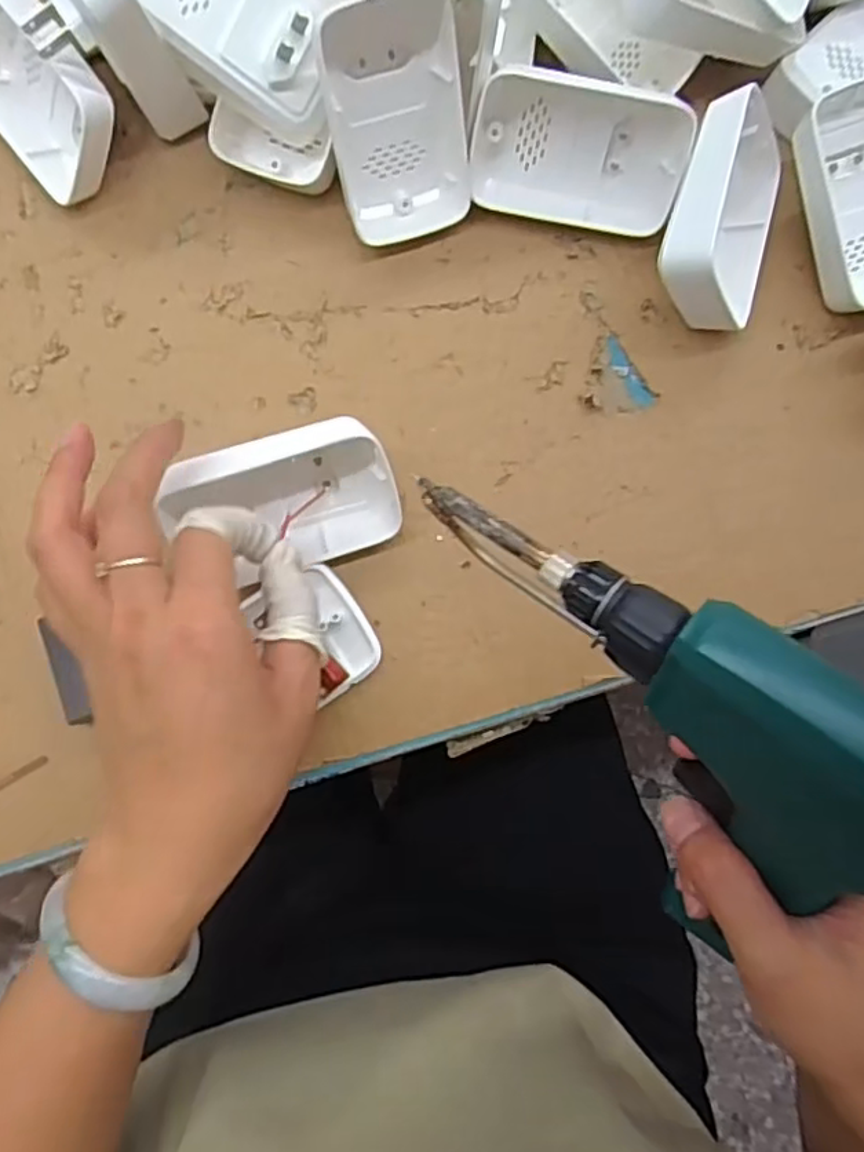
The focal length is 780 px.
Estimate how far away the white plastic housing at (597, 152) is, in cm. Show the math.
Edges: (472, 130), (685, 174)
True size ≈ 10.2 cm
Size in pixels = √((685 − 472)² + (174 − 130)²) = 217 px
Depth = focal length × true size / size in pixels = 780 × 10.2 / 217 = 36.7 cm
